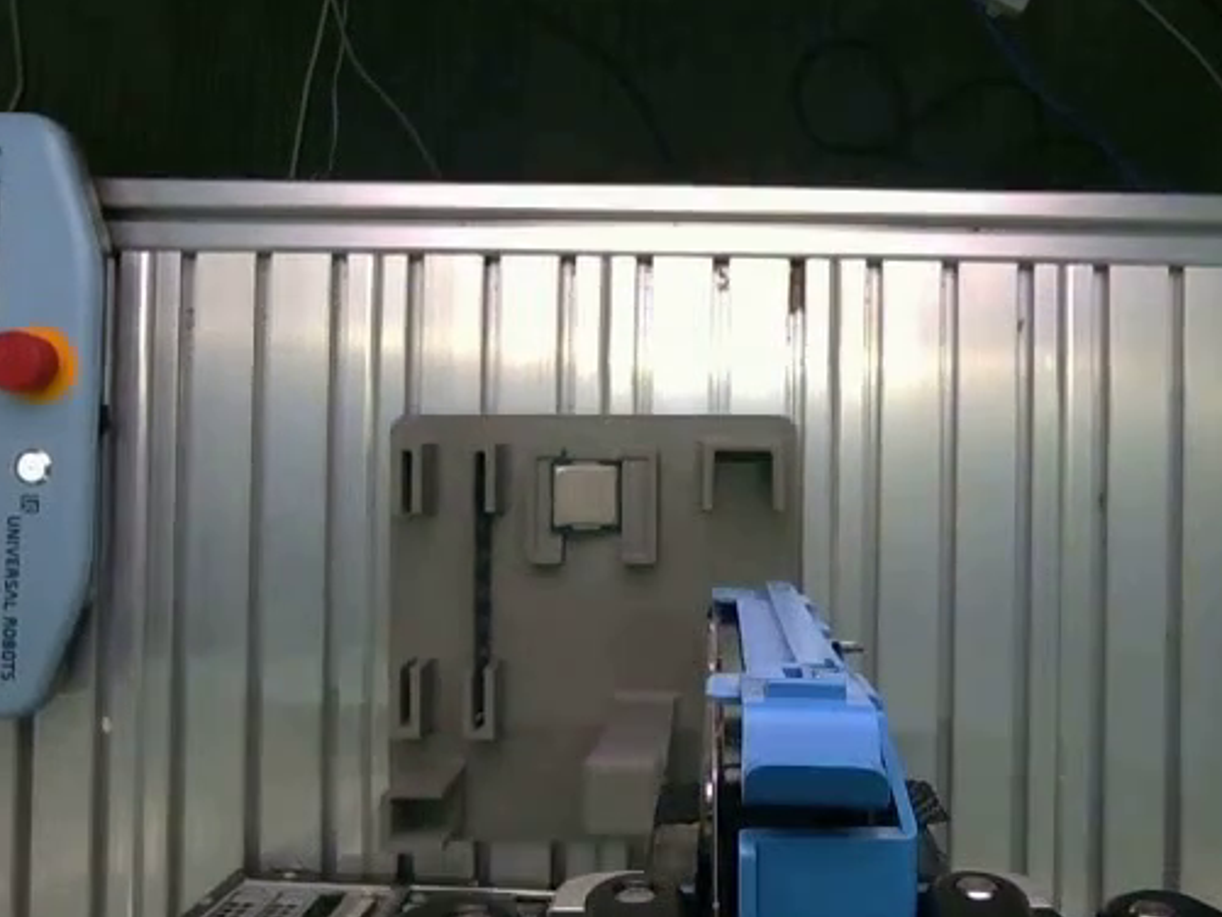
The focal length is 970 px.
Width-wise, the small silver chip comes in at 3 centimetres.
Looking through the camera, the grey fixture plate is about 49 centimetres away.
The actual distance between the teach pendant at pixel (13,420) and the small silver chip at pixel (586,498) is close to 28 centimetres.
